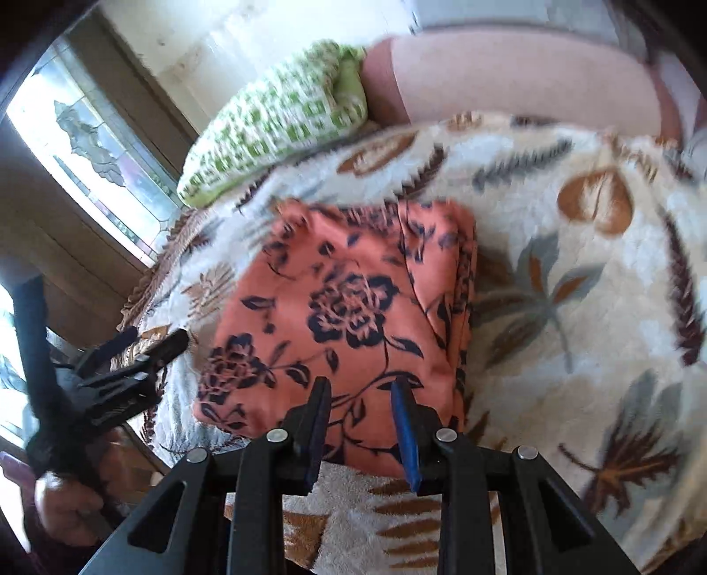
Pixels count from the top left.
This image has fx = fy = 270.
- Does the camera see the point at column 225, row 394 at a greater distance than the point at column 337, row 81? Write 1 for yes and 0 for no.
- 0
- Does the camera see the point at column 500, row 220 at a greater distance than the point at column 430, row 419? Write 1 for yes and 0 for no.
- 1
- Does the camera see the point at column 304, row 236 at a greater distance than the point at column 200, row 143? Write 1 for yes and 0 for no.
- 0
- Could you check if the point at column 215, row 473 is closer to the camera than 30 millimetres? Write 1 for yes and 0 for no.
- 0
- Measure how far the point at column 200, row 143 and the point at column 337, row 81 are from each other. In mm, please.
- 380 millimetres
